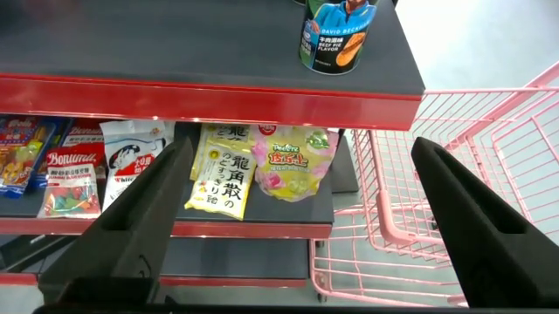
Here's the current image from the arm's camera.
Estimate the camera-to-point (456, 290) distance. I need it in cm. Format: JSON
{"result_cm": 103.6}

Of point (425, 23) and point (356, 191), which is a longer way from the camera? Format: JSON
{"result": "point (425, 23)"}

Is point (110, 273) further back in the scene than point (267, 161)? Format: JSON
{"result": false}

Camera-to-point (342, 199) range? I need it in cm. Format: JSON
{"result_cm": 125.6}

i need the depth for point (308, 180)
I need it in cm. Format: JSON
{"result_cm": 61.6}

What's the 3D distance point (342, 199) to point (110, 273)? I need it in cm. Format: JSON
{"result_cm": 124.6}

